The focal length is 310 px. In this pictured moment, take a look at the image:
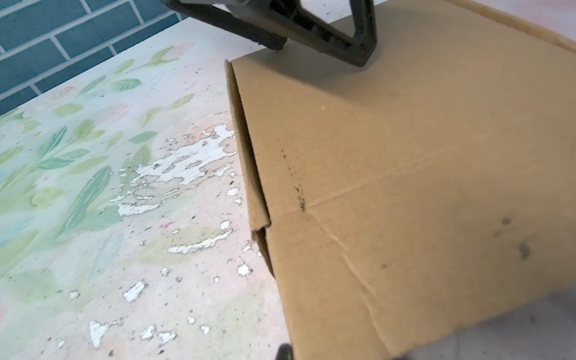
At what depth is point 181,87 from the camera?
33.7 cm

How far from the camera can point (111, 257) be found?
19.5 cm

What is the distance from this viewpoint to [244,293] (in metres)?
0.155

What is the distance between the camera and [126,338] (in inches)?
6.11

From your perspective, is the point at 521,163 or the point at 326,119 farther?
the point at 326,119

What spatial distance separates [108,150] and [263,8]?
245mm

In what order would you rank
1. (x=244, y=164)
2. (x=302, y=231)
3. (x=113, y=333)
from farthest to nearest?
(x=113, y=333) → (x=244, y=164) → (x=302, y=231)

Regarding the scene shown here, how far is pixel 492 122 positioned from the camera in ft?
0.376

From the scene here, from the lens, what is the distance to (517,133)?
4.30 inches

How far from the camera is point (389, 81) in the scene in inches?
5.74

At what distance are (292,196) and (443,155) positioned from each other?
2.17 inches

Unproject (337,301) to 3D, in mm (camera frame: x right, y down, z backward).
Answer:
(13, 30, -81)

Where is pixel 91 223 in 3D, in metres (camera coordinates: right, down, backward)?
(-0.141, 0.030, -0.222)

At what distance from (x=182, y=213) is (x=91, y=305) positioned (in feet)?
0.226

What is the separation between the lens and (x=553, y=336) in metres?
0.111

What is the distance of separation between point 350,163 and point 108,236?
0.581 ft

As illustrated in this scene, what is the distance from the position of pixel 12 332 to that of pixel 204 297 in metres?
0.119

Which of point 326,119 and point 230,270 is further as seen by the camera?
point 230,270

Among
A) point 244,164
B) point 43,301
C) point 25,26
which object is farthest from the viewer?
point 25,26

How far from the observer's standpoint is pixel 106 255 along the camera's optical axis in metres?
0.197

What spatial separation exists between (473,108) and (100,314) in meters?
0.206

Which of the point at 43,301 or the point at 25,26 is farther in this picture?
the point at 25,26

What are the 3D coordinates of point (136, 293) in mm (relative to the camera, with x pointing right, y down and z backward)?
(-85, 59, -172)
